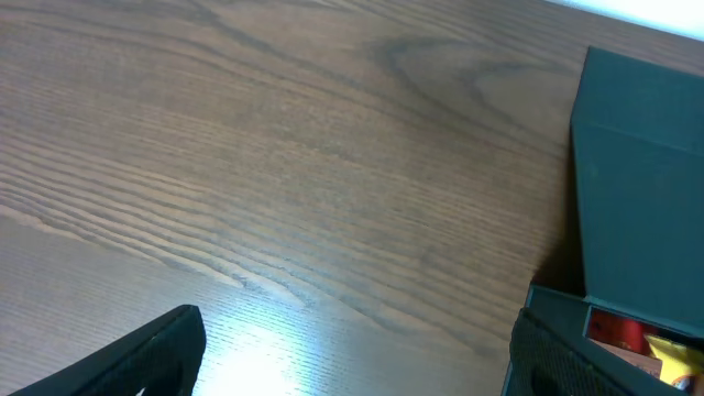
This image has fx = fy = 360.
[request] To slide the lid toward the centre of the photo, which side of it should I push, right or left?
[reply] Right
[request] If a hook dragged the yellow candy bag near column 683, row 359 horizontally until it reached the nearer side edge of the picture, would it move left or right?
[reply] Right
